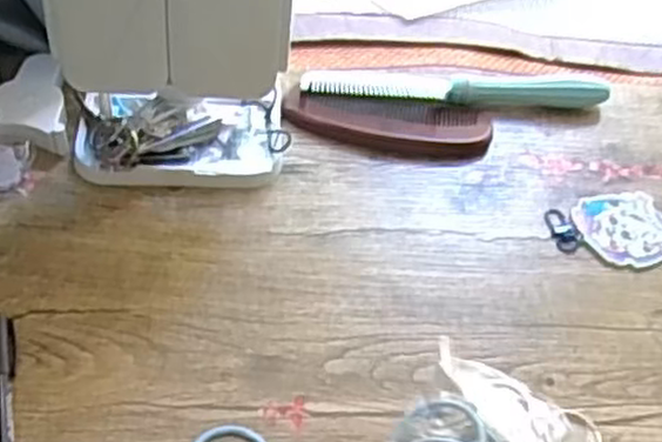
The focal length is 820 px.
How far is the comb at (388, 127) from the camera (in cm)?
58.6
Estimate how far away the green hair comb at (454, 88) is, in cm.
59.8
